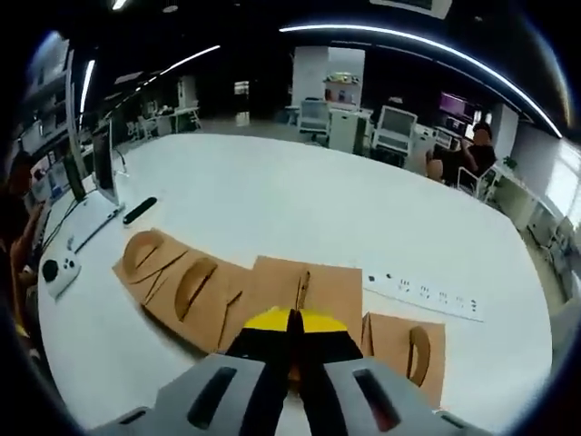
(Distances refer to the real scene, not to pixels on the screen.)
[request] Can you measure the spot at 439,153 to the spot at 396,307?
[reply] around 2.266 m
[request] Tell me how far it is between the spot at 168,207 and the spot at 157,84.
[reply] around 5.841 m
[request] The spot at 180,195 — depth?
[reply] around 0.454 m
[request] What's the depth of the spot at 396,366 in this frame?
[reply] around 0.105 m
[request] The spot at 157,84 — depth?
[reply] around 3.287 m
